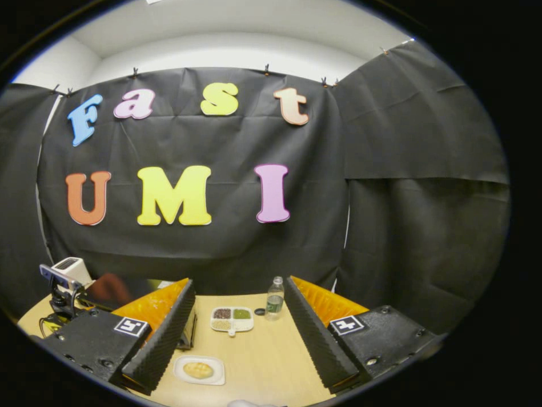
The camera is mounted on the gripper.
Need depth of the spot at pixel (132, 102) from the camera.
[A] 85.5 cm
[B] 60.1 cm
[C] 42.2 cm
[B]
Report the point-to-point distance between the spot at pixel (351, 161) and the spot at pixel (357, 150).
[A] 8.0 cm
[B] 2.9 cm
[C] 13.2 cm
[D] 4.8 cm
[A]
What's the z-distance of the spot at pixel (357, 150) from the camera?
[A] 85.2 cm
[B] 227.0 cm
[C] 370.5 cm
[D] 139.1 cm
[A]
